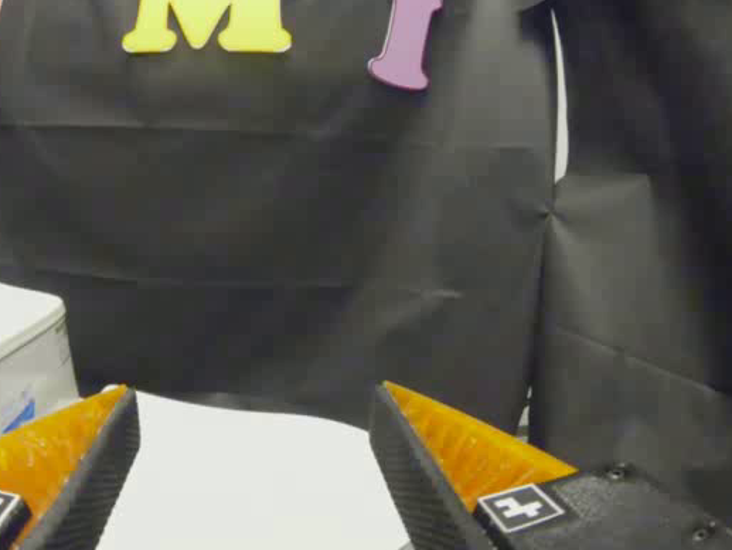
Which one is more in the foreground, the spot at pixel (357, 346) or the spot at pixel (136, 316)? The spot at pixel (136, 316)
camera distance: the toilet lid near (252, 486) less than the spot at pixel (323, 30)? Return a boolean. True
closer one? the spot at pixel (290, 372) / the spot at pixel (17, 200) The spot at pixel (17, 200)
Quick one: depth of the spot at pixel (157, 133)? 88.7 centimetres
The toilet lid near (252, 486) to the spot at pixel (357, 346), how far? 72.4 centimetres
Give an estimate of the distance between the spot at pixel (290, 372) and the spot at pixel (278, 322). 17.4 centimetres
